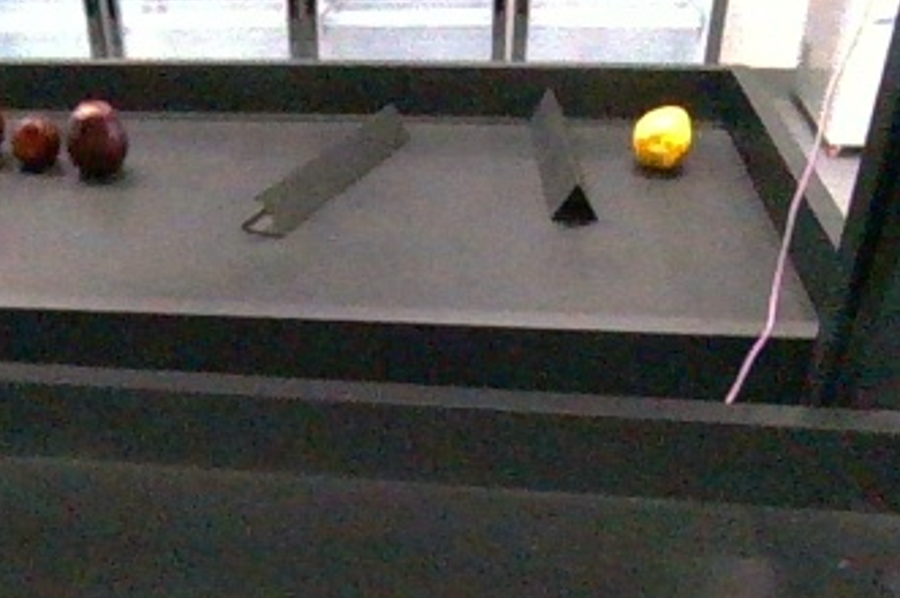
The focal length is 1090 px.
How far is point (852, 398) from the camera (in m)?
0.771
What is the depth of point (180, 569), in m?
0.724
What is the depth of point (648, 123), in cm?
130.2
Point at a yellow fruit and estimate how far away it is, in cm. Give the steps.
Pixel: (664, 137)
Edges: (663, 107), (663, 175)
Apparent span = 175 - 107 = 68 px
Actual span: about 8.1 cm
Depth = focal length * actual span / apparent span = 1090 * 8.1 / 68 = 129.8 cm
